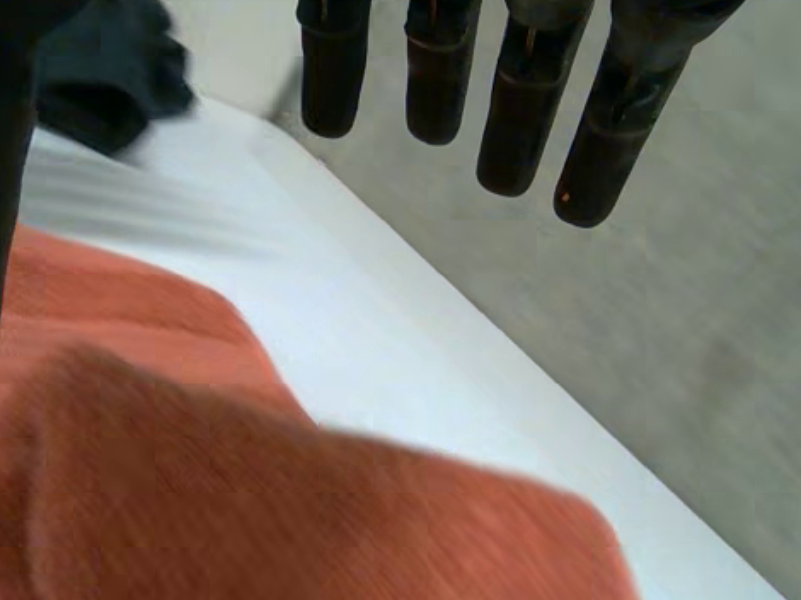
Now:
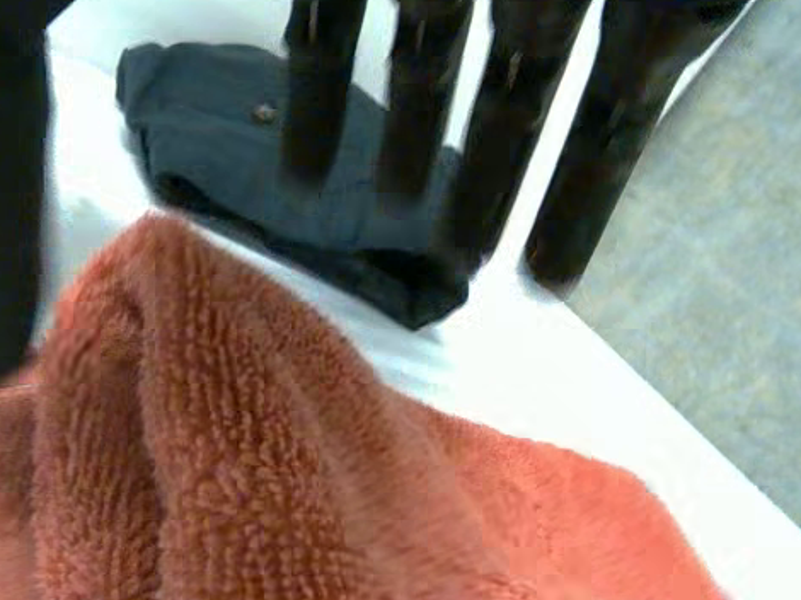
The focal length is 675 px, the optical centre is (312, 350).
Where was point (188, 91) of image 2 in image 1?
out of view
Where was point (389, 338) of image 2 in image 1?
[89, 166]
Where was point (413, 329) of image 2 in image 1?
[110, 155]
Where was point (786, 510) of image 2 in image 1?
[459, 288]
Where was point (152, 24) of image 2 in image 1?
out of view
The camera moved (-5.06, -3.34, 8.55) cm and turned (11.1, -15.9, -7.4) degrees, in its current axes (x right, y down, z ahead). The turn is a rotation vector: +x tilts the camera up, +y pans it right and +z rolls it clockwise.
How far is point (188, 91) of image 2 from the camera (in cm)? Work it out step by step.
Match in image 1: out of view, so can't triangulate
Estimated depth: about 40.5 cm
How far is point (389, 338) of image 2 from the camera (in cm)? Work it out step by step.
Match in image 1: (89, 166)
Lens distortion: small
Without the rotation = (89, 166) rotated by (-11.1, 15.9, 7.4) degrees = (303, 293)
Shift in x = 303 - 389 = -86 px
Pixels from centre = 303 - 312 = -9 px
Depth = (focal length * move right - pixels from centre * move ahead) / shift = (675 * (-5.06) - (-9) * 8.55) / (-86) = (-3415.5 - (-76.95)) / (-86) = -3338.55 / (-86) = 38.8 cm
